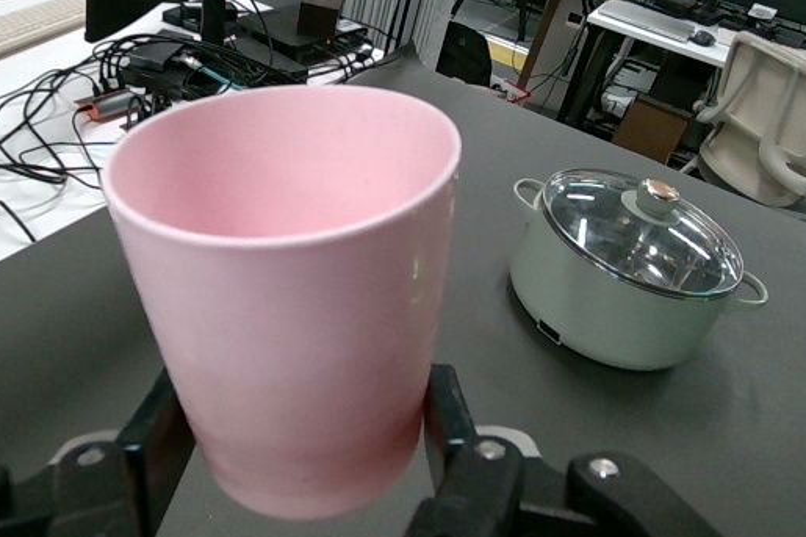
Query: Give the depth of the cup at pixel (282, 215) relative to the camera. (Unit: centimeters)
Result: 15.3 cm
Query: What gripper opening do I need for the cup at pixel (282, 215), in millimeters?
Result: 54 mm
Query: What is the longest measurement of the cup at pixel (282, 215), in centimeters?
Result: 9.1 cm
